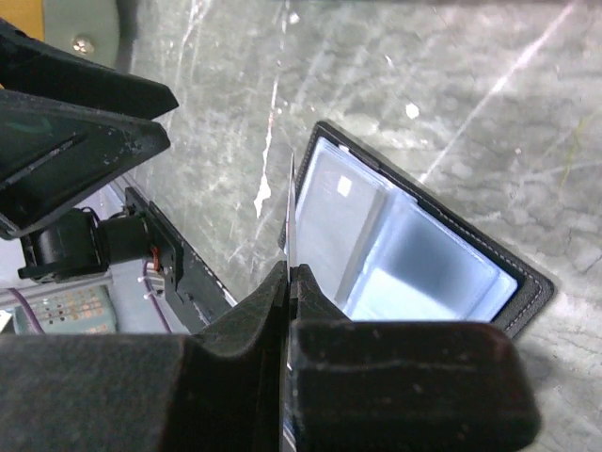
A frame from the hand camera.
In a straight line, how far is the black card holder at 533,292 from the fingertips? Roughly is fine.
Straight-line range from the fingertips to the black card holder at 533,292: 0.10 m.
